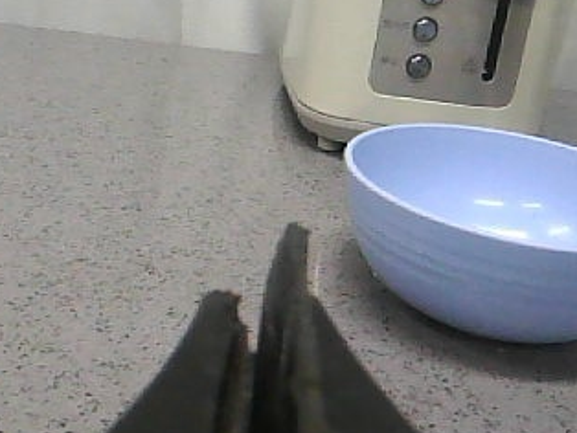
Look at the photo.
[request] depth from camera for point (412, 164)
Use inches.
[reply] Its depth is about 16.0 in.
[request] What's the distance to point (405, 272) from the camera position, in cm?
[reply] It's about 32.7 cm away.
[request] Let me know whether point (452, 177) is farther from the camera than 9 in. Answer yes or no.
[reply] Yes.
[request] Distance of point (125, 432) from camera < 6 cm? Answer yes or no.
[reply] No.
